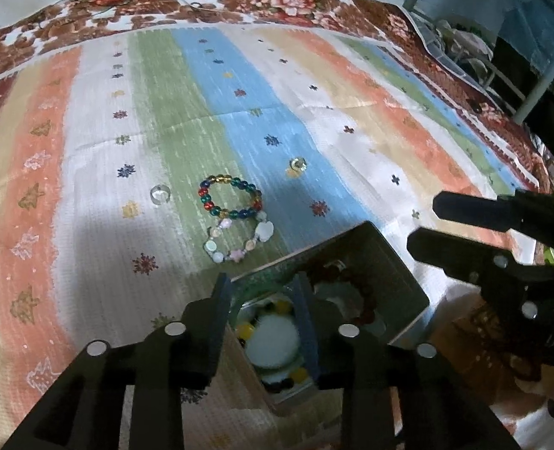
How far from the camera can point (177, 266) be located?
0.731ft

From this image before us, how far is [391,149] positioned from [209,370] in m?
0.426

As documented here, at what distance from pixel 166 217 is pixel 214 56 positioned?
37.4cm

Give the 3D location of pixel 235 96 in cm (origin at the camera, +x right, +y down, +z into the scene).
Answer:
(-6.3, -20.0, 37.2)

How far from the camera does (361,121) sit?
0.420m

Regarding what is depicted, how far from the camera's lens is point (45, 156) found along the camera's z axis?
0.236 m

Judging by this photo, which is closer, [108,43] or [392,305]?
[392,305]

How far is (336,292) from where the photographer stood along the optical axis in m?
0.236

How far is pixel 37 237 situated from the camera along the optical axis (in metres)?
0.186

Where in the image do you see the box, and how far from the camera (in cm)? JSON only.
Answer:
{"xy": [398, 277], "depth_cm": 19.8}

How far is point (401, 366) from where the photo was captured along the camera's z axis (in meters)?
0.067

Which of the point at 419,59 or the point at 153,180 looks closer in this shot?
the point at 153,180

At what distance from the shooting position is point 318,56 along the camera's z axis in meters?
0.539

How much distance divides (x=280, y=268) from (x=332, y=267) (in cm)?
7.4

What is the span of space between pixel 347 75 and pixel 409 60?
55.9 cm

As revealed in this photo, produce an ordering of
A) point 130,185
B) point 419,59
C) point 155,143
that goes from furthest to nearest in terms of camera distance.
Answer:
point 419,59
point 155,143
point 130,185

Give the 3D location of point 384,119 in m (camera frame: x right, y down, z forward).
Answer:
(0.209, -0.200, 0.448)

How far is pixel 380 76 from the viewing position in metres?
0.581
